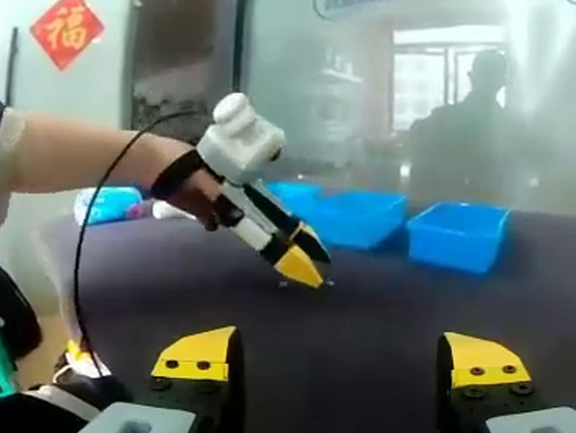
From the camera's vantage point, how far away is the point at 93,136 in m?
0.295

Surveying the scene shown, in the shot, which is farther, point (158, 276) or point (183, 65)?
point (183, 65)

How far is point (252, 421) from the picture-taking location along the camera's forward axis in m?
0.182

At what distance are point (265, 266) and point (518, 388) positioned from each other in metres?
0.368

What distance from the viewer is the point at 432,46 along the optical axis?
2.093 ft

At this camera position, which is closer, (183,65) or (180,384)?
(180,384)

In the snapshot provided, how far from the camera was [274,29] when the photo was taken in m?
0.907

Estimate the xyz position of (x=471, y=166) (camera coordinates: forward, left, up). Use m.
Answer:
(0.655, -0.404, 0.107)

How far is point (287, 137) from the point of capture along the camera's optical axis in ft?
3.167

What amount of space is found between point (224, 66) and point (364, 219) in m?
0.803

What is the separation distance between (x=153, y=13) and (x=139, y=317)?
1668mm

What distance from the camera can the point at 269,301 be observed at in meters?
0.334

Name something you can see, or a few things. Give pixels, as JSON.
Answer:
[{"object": "red paper hanging", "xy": [68, 27]}]

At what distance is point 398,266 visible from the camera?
40.0 centimetres

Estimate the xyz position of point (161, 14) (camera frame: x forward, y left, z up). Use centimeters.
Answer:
(135.5, 67.7, 95.7)

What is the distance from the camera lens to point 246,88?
102.7 cm

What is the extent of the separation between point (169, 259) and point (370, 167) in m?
0.561

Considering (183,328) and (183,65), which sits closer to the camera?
(183,328)
